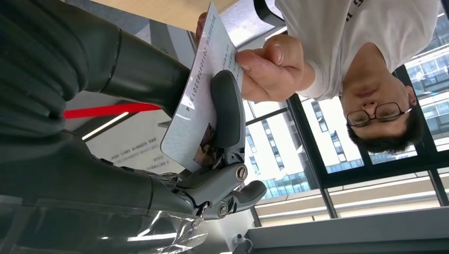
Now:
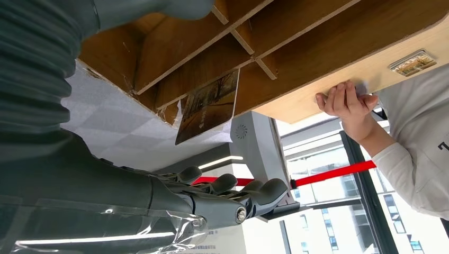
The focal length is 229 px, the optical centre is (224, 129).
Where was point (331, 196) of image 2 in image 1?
[269, 113]
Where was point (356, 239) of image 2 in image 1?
[293, 145]
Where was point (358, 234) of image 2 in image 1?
[294, 140]
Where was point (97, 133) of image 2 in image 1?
out of view
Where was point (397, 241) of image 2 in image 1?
[321, 137]
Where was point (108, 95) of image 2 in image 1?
out of view
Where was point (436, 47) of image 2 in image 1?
out of view
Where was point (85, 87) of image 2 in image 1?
out of view
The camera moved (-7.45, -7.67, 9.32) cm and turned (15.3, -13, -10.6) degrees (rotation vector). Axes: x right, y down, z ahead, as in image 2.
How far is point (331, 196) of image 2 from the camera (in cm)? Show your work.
In image 1: (269, 113)
Lens distortion: small
With the camera's turn undone = (269, 113) rotated by (-15.3, 13, 10.6) degrees = (325, 191)
Disparity in x = 325 − 331 = -6 px, too small to triangulate
Depth by eye ≈ 383.0 cm
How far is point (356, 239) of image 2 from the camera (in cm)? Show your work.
In image 1: (293, 145)
Lens distortion: small
With the camera's turn undone = (293, 145) rotated by (-15.3, 13, 10.6) degrees = (351, 235)
Disparity in x = 351 − 356 = -5 px, too small to triangulate
Depth by eye ≈ 344.3 cm
